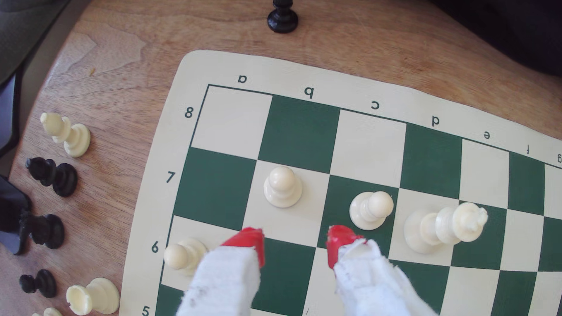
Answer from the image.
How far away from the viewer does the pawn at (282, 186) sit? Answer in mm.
165mm.
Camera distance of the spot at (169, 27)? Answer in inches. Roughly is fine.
8in.
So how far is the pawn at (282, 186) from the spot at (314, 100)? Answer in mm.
56mm.
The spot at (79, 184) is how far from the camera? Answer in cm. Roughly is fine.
18cm.
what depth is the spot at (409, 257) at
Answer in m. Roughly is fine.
0.17m.
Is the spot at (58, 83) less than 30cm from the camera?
Yes.
